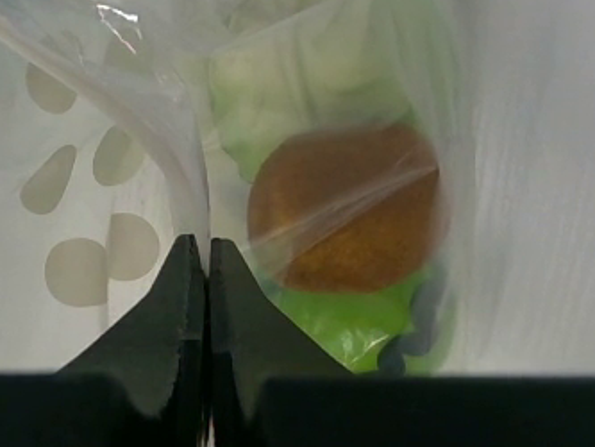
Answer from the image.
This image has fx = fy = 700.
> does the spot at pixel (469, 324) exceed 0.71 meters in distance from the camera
No
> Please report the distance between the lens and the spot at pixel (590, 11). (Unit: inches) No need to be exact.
The camera is 12 inches from the spot at pixel (590, 11).
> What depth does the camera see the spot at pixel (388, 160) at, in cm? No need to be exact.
29 centimeters, roughly.
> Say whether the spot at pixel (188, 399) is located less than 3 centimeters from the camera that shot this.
No
